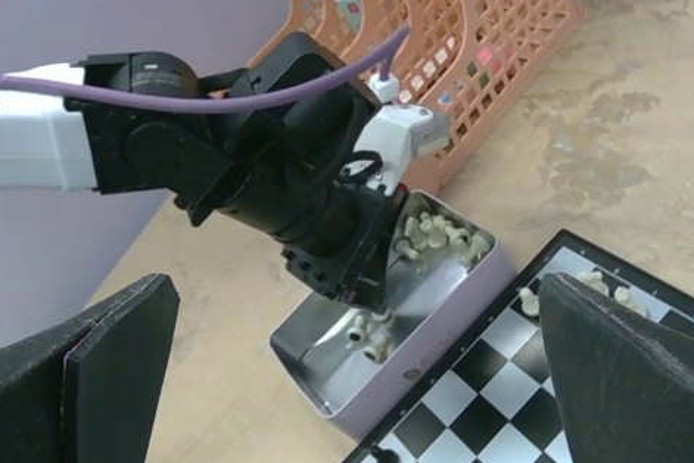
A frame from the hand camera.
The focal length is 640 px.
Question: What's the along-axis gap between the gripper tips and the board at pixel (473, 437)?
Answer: Approx. 0.076 meters.

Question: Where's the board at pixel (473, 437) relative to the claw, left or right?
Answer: From what I can see, right.

